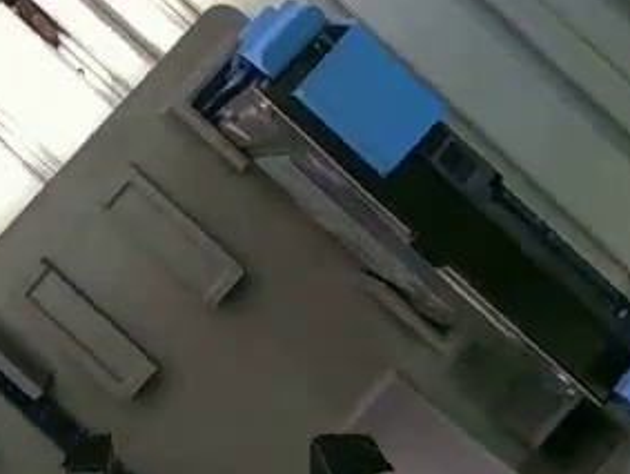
Q: Using depth, how far is the disk seen at x=432, y=237 from the fixture seen at x=121, y=259?
[a] 16.2 centimeters
[b] 3.4 centimeters
[c] 1.6 centimeters
[d] 7.4 centimeters
A: a
Q: What depth would a depth sensor at the camera report for the disk seen at x=432, y=237?
[a] 19.3 centimeters
[b] 9.1 centimeters
A: a
Q: Is the gap between the camera and the fixture seen at x=121, y=259 smaller than 80 centimeters?
[a] Yes
[b] No
A: a
Q: Which is nearer to the camera, would you say: the point at x=448, y=181 or the point at x=7, y=321?
[a] the point at x=7, y=321
[b] the point at x=448, y=181
A: b
Q: Does the point at x=337, y=163 appear closer to the camera than the point at x=41, y=272 in this picture?
[a] No
[b] Yes
A: b
Q: Is the point at x=23, y=7 more distant from the camera than 20 centimeters?
[a] Yes
[b] No
A: a
Q: Along the viewing direction, how far away is the point at x=586, y=268?
[a] 9.2 centimeters
[b] 20.1 centimeters
A: b
Q: How far do you reckon the point at x=448, y=181 is from the point at x=94, y=63?
[a] 8.6 centimeters
[b] 18.5 centimeters
[c] 39.9 centimeters
A: b
